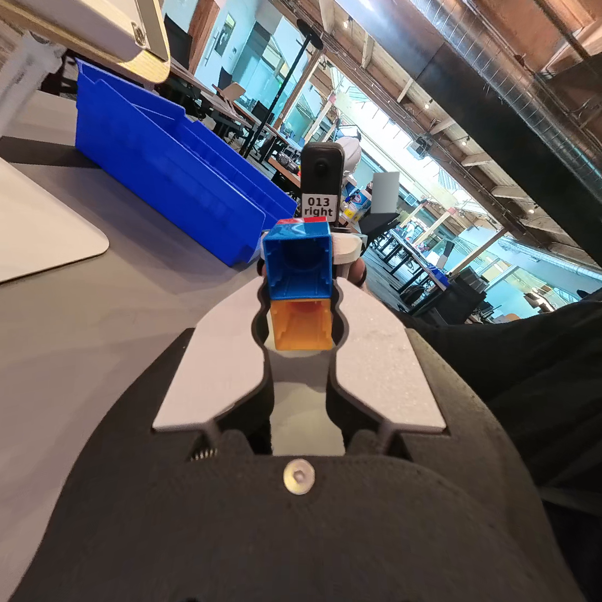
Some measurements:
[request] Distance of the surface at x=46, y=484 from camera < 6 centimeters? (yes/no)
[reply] No
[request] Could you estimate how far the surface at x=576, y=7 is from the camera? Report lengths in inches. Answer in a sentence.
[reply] Measured from the camera, the surface at x=576, y=7 is 95.7 inches away.
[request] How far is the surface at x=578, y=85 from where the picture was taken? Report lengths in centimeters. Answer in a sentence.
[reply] The estimated depth of the surface at x=578, y=85 from the camera is 276.0 centimeters.
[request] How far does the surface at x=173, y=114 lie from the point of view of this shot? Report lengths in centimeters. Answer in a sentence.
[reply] The z-distance from the camera to the surface at x=173, y=114 is 46.3 centimeters.
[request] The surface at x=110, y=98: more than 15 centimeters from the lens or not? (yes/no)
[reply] Yes
